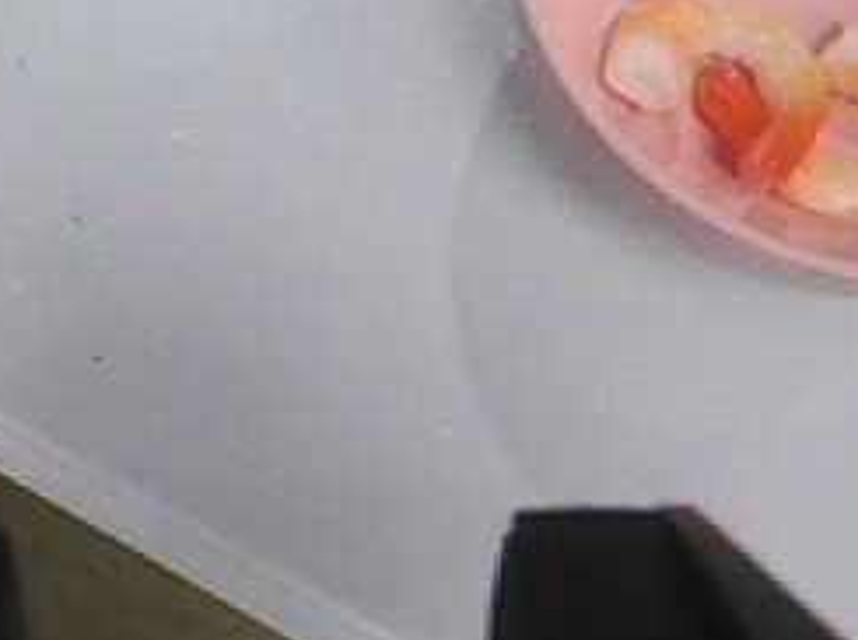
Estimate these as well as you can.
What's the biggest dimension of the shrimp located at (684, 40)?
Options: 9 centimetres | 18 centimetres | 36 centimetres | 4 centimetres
4 centimetres
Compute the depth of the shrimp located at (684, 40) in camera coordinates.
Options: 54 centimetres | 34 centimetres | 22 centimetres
34 centimetres
